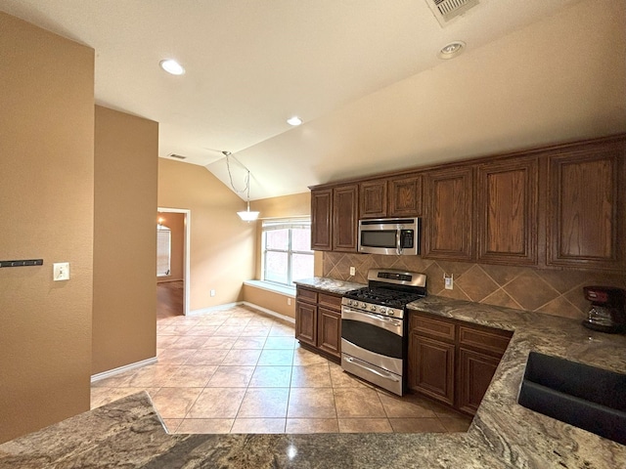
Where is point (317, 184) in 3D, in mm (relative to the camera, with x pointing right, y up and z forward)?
(73, 831, 4238)

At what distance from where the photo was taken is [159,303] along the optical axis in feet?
19.3

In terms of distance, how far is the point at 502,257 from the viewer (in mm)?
2299

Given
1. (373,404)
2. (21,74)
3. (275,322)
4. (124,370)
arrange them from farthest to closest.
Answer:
(275,322) → (124,370) → (373,404) → (21,74)

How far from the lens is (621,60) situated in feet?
5.21

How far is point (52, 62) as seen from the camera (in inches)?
69.5

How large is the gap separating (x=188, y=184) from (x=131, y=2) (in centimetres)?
376

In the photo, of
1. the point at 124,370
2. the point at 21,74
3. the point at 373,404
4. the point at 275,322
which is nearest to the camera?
the point at 21,74

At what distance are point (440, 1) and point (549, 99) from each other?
121 cm

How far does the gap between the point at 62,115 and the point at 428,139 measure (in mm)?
3068

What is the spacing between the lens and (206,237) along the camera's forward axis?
17.3 feet

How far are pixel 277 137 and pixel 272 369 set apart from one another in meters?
3.01

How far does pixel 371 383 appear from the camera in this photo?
9.35ft

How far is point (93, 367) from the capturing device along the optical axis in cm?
279

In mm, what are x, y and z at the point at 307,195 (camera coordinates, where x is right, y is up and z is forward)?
(-97, 698, 4641)

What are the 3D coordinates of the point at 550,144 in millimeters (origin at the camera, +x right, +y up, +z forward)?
(2000, 763, 2166)

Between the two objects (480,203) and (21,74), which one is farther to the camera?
(480,203)

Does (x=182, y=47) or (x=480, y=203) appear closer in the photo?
(x=182, y=47)

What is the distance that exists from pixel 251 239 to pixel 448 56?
16.4ft

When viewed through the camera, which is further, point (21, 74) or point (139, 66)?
point (139, 66)

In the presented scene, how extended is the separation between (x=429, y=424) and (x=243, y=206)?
507 centimetres

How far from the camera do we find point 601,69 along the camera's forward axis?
1.66 metres

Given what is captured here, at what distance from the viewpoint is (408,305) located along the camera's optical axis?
2.61 metres
